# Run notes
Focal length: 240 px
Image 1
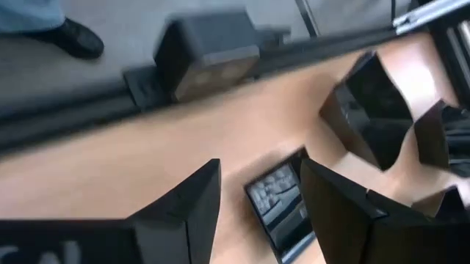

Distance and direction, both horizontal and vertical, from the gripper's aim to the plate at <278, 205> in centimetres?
2.1 cm to the right, 5.6 cm down
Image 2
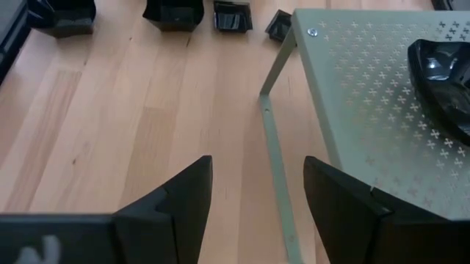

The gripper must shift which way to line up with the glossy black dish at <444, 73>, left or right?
Right
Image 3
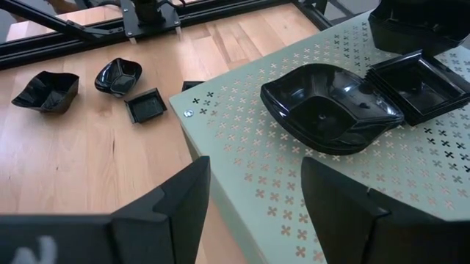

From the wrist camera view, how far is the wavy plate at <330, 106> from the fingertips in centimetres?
~11.6 cm
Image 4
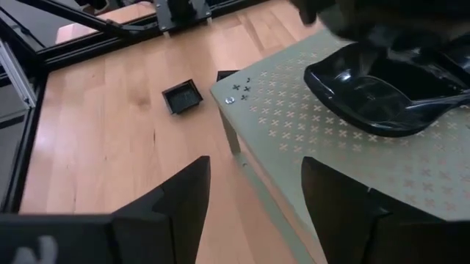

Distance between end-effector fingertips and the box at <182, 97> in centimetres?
~35.8 cm
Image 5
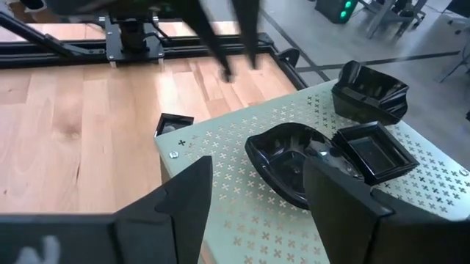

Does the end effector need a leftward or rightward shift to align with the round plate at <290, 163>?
Right
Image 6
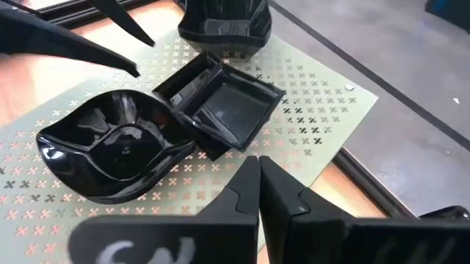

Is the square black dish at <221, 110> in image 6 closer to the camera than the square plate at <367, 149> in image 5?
Yes
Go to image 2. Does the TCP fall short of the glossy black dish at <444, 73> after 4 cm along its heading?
Yes
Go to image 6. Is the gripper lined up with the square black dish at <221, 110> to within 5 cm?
Yes
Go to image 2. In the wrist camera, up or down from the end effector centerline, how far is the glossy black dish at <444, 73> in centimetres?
3.3 cm up
